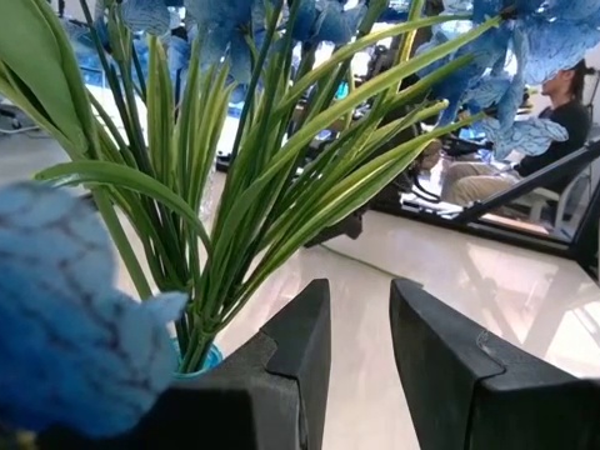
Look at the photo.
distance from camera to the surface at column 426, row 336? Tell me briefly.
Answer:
The z-distance from the camera to the surface at column 426, row 336 is 76 mm.
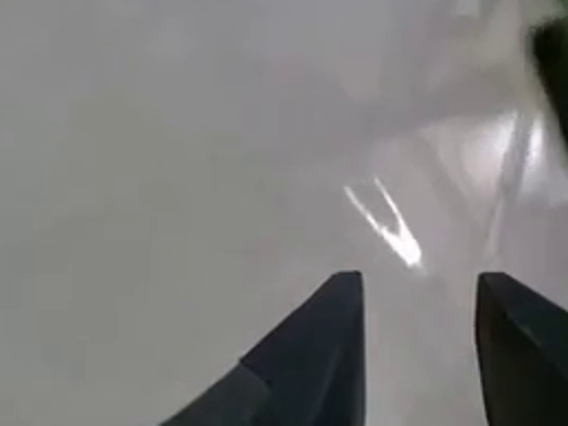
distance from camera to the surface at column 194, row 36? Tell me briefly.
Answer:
The z-distance from the camera to the surface at column 194, row 36 is 215 mm.
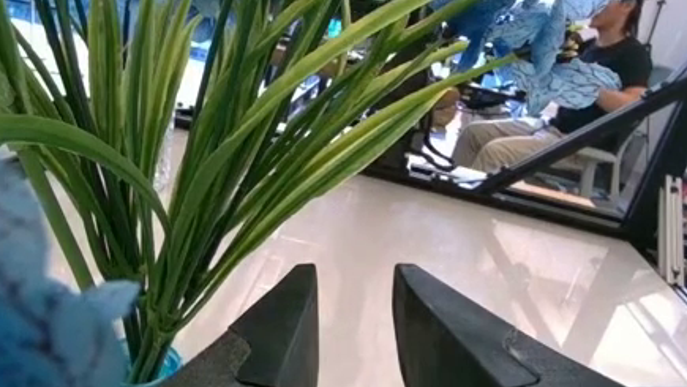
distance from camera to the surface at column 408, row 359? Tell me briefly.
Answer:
The z-distance from the camera to the surface at column 408, row 359 is 94 mm.
